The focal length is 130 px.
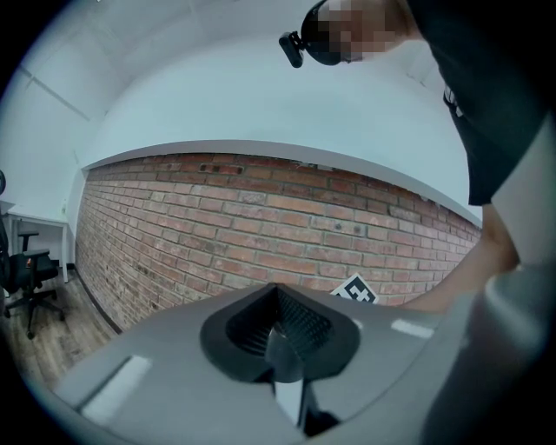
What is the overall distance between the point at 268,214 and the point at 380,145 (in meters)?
0.511

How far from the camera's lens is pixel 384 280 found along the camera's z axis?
0.439 m

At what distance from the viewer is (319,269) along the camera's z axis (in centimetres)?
46.6

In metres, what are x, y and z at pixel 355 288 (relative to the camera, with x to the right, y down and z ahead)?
(0.128, 0.107, 0.179)

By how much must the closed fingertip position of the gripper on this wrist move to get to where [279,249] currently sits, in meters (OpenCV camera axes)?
(0.003, 0.049, 0.374)

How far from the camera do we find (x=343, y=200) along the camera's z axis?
1.621ft

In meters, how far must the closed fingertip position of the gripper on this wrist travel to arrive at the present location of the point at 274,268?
0.385

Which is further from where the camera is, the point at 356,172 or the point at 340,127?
the point at 356,172

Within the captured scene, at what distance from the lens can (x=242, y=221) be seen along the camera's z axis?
506 millimetres

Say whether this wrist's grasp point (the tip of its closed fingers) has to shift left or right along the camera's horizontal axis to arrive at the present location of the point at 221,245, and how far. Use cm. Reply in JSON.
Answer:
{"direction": "left", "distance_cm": 22.8}

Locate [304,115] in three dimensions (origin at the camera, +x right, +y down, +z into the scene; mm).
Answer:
(104, -393, 399)

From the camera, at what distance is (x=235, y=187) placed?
1.728 feet

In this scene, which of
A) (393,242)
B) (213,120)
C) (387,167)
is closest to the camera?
(387,167)

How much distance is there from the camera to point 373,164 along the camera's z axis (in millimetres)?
374

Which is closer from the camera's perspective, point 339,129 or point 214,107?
point 339,129

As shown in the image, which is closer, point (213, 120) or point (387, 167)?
point (387, 167)

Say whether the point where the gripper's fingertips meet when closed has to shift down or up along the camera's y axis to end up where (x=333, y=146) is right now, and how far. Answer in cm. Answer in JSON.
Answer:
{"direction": "up", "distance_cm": 30.3}

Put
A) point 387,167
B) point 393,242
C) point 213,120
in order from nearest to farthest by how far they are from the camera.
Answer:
point 387,167, point 213,120, point 393,242

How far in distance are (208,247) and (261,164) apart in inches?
16.22

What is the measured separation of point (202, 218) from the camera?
51.6 centimetres

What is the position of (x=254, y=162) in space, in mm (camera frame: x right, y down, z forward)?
(-92, -255, 536)

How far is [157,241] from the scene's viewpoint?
514 mm

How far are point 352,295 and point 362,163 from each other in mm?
434

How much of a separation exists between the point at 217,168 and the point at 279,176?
0.936 ft

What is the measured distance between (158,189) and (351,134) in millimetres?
927

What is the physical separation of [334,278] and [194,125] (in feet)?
2.782

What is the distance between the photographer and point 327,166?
1.685 feet
